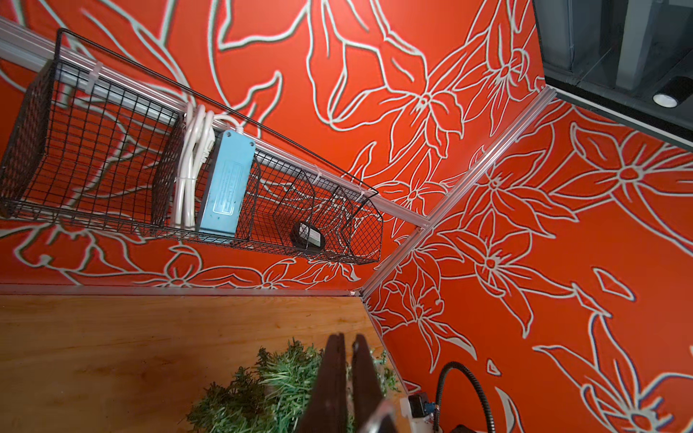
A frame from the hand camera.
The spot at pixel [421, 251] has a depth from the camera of 94.2cm.
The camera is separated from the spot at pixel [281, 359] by 25.0cm.
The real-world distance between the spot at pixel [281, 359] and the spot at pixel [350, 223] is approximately 49.2cm.
